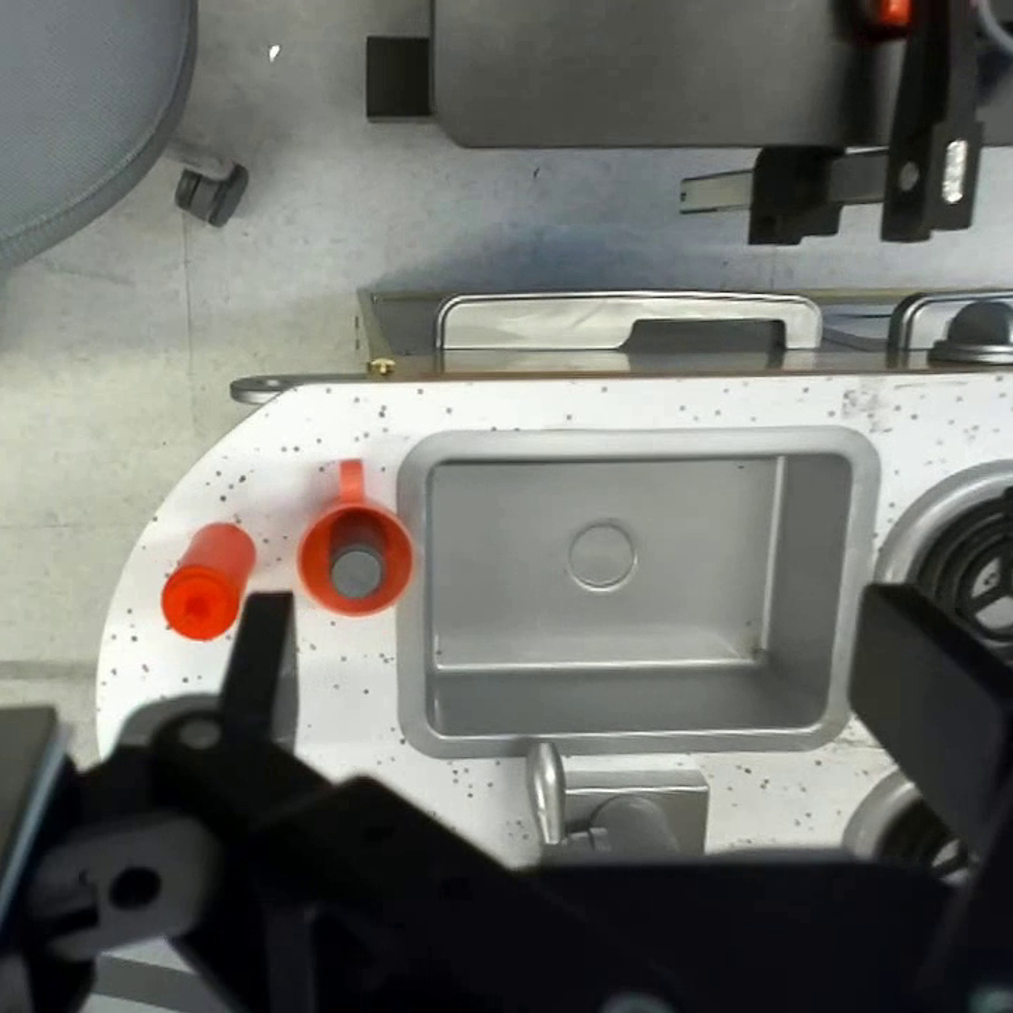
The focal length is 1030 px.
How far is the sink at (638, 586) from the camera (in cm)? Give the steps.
Real span ~ 17.9 cm
Endpoints: (636, 430), (641, 750)
Apparent span = sqrt((641 - 636)**2 + (750 - 430)**2) = 320 px
Distance from the camera = focal length * real span / apparent span = 1030 * 17.9 / 320 = 57.6 cm
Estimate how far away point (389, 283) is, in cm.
105.0
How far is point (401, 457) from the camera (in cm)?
52.6
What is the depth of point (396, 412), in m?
0.52
